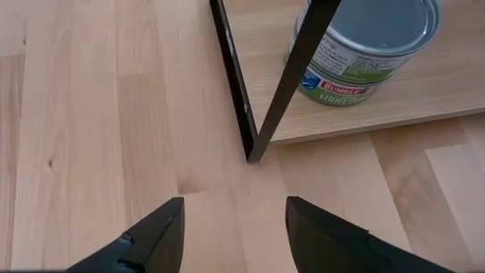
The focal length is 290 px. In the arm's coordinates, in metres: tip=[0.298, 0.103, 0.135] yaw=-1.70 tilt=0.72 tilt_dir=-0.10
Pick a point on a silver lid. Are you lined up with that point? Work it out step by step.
Silver lid: pixel (382, 27)
Going straight down, the gripper lands at: (224, 241)
Error right in the image ≈ 0.102 m
Error up in the image ≈ 0.125 m
Image right, in the arm's axes = (cos(yaw), sin(yaw)) = (cos(-1.70), sin(-1.70)) = (-0.129, -0.992)
Image up, in the arm's axes = (-sin(yaw), cos(yaw)) = (0.992, -0.129)
Move = error right · image right + error up · image up = 0.102 · (-0.129, -0.992) + 0.125 · (0.992, -0.129) = (0.111, -0.117) m
Target = tip + move = (0.298, 0.103) + (0.111, -0.117) = (0.409, -0.014) m
Length of the move = √(0.111² + (-0.117)²) = 0.161 m
Lined up (within 0.02 m)? 0.161 ≥ 0.02, so no
